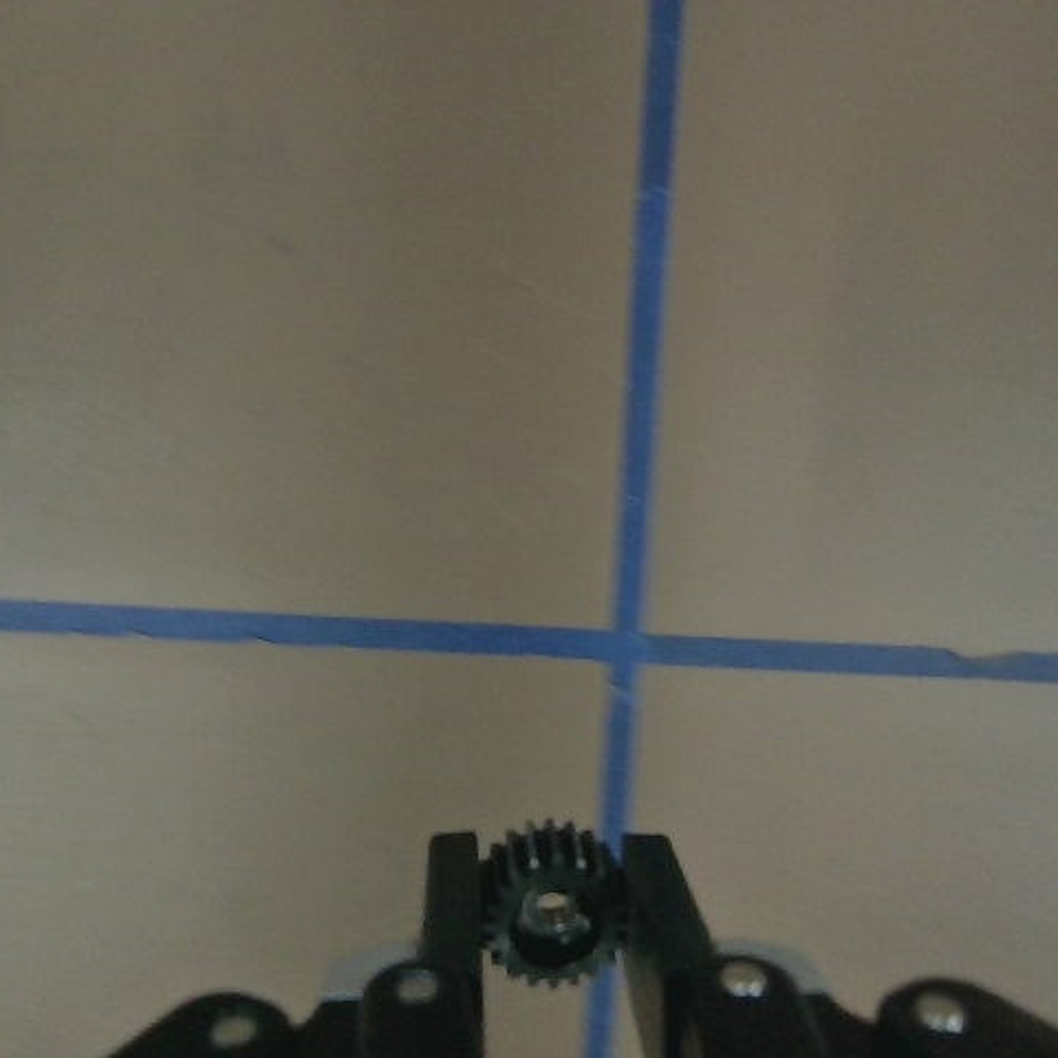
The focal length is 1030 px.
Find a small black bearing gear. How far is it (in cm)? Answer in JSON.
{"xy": [554, 904], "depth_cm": 15.4}
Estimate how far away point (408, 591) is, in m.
0.317
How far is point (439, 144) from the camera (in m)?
0.293
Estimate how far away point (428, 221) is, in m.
0.297
